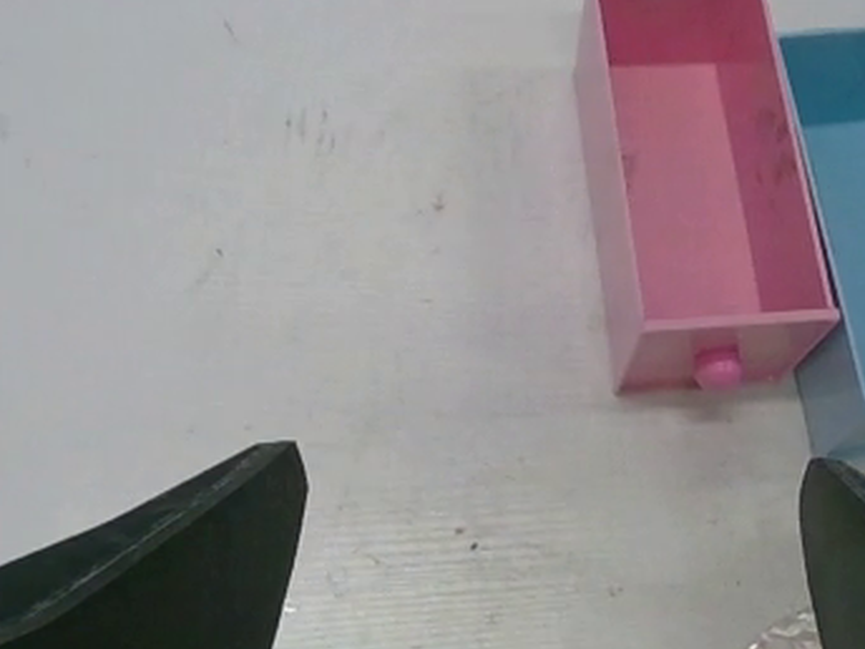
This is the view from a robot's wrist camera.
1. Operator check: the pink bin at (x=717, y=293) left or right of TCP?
right
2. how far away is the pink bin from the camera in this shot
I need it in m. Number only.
0.438
